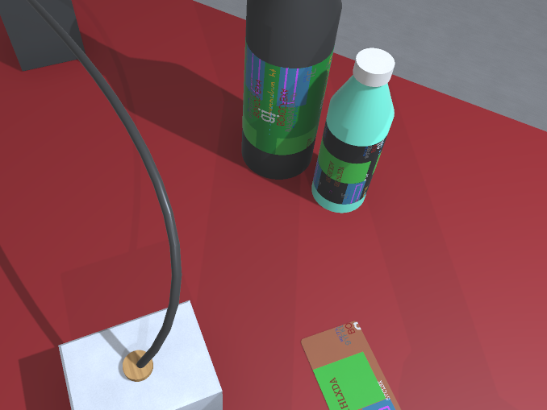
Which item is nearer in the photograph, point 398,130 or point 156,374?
point 156,374

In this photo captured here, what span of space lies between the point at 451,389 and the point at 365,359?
0.236 feet

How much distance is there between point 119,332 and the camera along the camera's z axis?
39.9 centimetres

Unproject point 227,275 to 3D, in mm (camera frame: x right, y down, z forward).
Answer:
(-42, 65, 501)

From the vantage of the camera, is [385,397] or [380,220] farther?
[380,220]

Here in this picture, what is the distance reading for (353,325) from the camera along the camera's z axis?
48.2 cm

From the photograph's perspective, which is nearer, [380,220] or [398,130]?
[380,220]

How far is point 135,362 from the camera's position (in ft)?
1.255

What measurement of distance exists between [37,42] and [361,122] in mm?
391

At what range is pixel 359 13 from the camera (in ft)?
6.127

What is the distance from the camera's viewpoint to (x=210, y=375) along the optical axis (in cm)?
38.6

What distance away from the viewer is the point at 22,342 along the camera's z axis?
1.483 feet

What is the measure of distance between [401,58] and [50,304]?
151.4 centimetres

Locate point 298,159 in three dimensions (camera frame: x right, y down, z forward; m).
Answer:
(0.025, -0.045, 0.548)

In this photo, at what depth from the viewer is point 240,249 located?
0.517 m

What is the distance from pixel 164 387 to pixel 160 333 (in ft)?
0.180

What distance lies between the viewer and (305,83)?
46.0 cm
